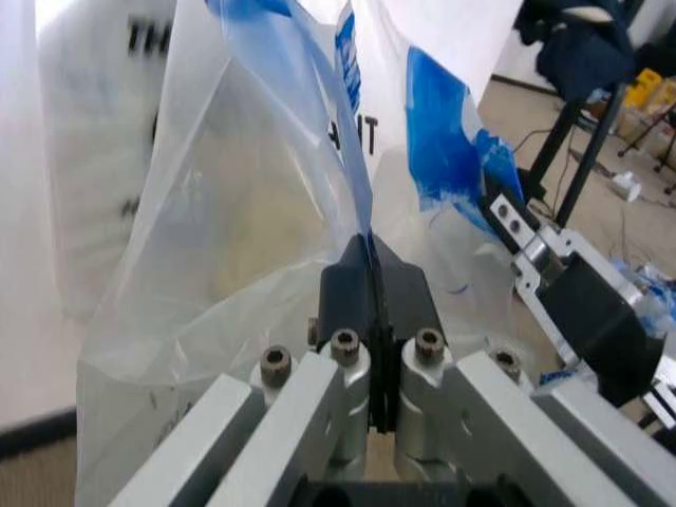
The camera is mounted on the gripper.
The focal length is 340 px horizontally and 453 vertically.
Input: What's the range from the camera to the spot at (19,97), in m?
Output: 0.309 meters.
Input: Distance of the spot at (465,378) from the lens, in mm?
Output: 72 millimeters.
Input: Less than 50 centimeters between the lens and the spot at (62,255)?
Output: Yes.
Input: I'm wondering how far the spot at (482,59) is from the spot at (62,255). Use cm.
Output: 64.9 centimeters.
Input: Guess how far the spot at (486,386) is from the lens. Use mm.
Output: 70 millimeters.
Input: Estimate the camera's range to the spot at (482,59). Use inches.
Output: 23.3 inches.
